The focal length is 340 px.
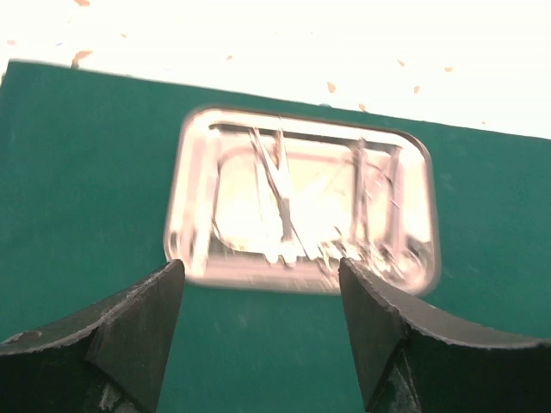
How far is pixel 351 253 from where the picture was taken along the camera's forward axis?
30.4cm

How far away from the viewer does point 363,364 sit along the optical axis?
0.370 feet

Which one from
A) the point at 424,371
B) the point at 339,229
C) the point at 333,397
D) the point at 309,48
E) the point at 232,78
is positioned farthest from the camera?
the point at 309,48

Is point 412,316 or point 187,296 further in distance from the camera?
point 187,296

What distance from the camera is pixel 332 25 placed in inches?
15.32

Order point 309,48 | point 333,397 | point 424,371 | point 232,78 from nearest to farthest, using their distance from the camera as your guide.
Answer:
1. point 424,371
2. point 333,397
3. point 232,78
4. point 309,48

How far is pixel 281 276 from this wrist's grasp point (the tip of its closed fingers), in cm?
14.6

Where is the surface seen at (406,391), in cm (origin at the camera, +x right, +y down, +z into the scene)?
(2.9, 4.2, 7.6)

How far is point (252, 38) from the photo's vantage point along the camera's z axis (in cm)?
36.6

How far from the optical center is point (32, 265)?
263mm

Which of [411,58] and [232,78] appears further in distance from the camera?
[411,58]

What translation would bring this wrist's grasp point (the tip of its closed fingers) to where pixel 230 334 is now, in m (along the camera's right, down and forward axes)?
(-0.033, 0.077, 0.122)

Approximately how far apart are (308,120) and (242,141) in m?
0.073

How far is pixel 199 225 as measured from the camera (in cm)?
29.2

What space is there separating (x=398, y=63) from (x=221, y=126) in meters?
0.222

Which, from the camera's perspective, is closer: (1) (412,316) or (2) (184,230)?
(1) (412,316)

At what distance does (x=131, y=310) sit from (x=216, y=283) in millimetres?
191

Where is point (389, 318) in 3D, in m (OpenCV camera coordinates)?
(0.028, 0.028, 0.086)

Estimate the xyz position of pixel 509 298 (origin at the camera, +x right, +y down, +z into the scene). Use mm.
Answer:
(218, 85, 317)

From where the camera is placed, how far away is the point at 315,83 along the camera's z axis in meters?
0.361

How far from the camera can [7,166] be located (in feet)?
0.928

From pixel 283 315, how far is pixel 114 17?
0.345m

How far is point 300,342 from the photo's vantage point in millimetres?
276

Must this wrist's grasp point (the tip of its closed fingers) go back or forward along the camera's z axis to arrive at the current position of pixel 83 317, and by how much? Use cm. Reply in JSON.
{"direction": "back", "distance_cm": 6.3}

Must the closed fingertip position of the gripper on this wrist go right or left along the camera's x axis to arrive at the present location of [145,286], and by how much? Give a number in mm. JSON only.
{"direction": "left", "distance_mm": 35}

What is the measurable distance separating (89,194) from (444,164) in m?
0.347

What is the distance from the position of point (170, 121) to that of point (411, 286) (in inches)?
10.71
